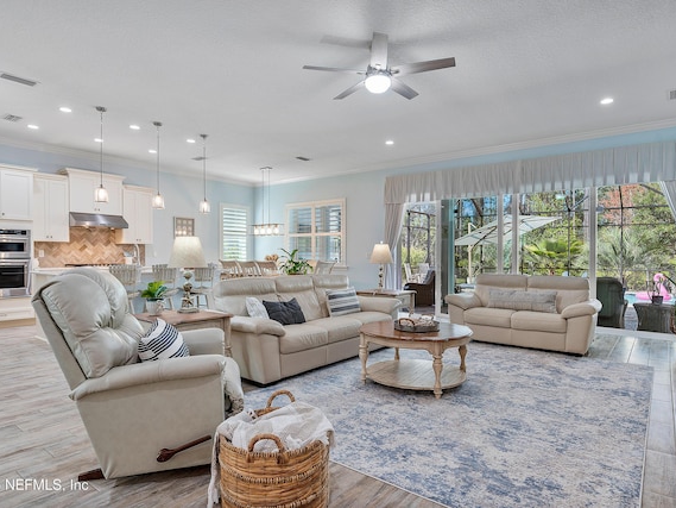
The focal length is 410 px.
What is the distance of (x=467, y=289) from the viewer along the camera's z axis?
7.12m

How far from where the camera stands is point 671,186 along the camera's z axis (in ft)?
17.4

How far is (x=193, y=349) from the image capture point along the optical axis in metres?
2.81

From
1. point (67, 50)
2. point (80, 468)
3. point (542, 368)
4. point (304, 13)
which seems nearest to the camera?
point (80, 468)

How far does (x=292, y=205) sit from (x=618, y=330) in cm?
678

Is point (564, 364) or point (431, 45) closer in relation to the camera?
point (431, 45)

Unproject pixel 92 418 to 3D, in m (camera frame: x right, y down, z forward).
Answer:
(-1.23, 0.82, 2.06)

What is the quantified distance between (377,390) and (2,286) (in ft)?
19.9

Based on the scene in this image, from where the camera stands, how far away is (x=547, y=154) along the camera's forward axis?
20.6 feet

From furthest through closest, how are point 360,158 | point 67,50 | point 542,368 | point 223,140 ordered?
point 360,158, point 223,140, point 542,368, point 67,50

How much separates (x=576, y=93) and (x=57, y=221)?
7789 mm

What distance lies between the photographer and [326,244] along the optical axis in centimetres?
919

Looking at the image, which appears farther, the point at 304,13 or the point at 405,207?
the point at 405,207

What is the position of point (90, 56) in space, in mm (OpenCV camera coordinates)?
(-2221, -1772, 3690)

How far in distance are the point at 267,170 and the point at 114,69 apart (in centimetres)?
489

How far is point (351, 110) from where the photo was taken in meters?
5.05

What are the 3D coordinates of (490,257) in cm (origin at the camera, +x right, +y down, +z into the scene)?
(256, 6, 692)

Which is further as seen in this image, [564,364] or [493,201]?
[493,201]

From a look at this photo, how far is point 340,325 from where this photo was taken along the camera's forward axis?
14.4ft

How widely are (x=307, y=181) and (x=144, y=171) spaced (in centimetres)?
342

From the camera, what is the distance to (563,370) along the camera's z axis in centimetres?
419

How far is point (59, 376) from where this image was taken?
3.93 m

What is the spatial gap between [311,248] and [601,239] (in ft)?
18.5
